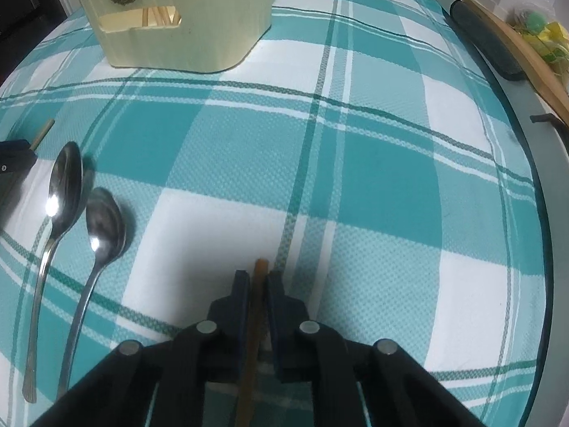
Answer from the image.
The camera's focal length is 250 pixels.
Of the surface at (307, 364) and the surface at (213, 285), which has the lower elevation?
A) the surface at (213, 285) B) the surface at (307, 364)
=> A)
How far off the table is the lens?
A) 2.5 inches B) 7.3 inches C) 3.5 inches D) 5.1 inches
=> D)
